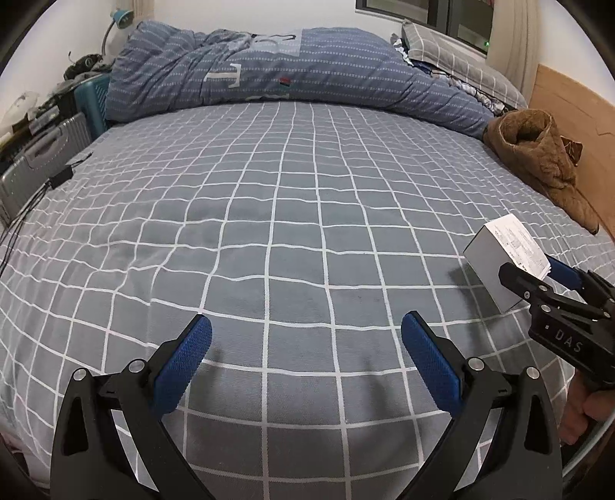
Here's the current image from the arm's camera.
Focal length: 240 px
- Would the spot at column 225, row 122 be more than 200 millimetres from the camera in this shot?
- Yes
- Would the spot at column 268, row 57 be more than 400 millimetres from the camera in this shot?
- Yes
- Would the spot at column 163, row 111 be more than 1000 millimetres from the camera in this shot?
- No
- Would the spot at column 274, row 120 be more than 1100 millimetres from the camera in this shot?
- No
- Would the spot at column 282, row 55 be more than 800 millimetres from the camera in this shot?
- No
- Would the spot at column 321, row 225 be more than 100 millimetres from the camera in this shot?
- Yes
